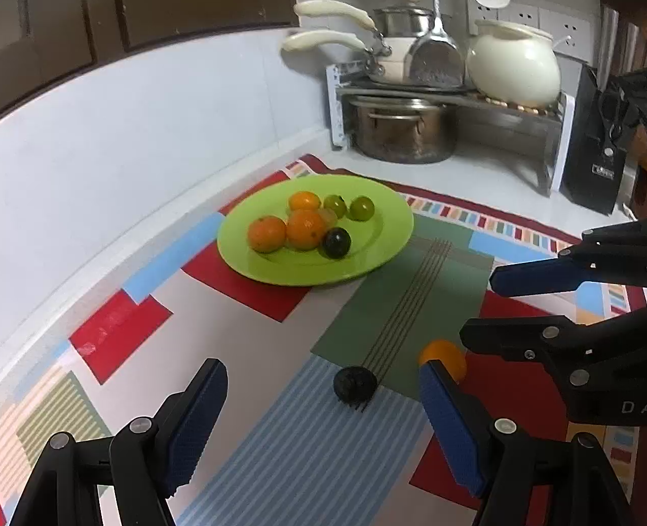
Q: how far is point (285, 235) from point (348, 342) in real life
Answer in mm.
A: The distance is about 135 mm.
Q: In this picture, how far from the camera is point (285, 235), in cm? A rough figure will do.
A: It's roughly 32 cm from the lens.
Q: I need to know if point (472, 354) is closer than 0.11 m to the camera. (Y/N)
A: N
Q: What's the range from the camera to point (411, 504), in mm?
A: I'd say 136 mm.
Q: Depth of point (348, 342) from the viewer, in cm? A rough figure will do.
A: About 24 cm.
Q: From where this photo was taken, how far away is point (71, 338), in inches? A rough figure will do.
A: It's about 9 in away.
